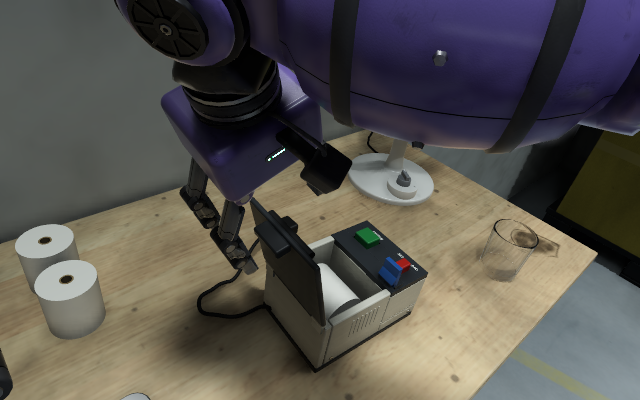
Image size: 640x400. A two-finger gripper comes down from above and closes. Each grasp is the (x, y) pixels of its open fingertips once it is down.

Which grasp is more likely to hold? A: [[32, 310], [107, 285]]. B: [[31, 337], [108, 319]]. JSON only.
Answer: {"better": "A", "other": "misses"}

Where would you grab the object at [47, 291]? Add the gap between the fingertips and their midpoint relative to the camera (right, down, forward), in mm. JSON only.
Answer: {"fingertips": [[32, 307], [106, 283]], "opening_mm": 90, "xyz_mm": [-338, 129, 579]}

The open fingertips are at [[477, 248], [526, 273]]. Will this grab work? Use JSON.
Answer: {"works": false, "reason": "slips"}

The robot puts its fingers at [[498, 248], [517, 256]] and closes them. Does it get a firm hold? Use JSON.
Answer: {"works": false, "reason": "too_narrow"}

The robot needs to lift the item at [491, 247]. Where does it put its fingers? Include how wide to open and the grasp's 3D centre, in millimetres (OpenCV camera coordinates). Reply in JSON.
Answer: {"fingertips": [[482, 241], [530, 265]], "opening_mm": 89, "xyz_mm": [336, 96, 772]}

